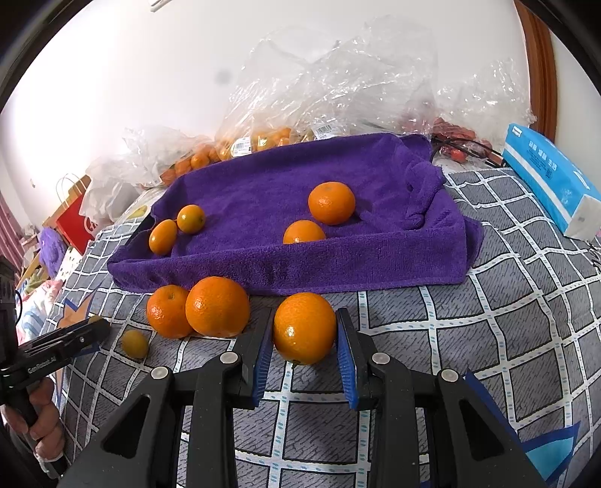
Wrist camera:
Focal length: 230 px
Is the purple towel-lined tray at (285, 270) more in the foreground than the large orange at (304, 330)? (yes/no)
no
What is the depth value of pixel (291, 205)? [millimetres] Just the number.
235
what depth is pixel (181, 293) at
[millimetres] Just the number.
150
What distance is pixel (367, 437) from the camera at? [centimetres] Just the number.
8.3
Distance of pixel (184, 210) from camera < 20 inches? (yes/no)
yes
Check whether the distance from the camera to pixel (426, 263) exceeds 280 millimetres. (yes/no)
no
